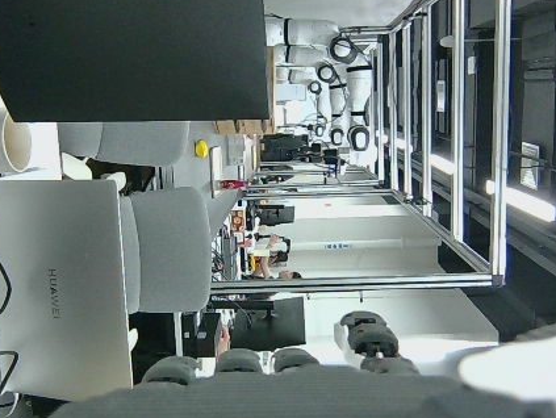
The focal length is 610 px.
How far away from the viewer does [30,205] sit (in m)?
0.794

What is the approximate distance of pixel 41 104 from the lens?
2.395 ft

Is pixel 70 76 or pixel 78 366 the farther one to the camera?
pixel 78 366

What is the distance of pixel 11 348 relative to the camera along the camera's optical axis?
0.824 meters

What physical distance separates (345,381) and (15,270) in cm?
79.7

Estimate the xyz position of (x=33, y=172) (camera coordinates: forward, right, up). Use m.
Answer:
(0.935, -0.380, 0.056)

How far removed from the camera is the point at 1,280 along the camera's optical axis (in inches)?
31.65

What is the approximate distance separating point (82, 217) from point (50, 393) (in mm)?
262

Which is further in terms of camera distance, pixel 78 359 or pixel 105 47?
pixel 78 359

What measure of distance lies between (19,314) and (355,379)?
81.3 centimetres

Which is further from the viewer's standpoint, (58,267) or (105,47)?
(58,267)

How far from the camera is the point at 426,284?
1.984 metres

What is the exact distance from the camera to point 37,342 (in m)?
0.823

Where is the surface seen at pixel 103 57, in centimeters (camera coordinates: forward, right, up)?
(67.5, -19.5, 16.9)

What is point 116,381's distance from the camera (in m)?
0.828

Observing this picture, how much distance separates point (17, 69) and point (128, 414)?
0.686m

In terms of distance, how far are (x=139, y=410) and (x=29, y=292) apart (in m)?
0.785

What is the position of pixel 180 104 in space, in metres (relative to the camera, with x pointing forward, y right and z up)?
(0.719, -0.115, 0.124)

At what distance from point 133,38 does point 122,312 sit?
1.178 ft

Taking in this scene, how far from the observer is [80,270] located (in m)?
0.801

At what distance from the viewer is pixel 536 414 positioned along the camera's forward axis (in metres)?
0.082
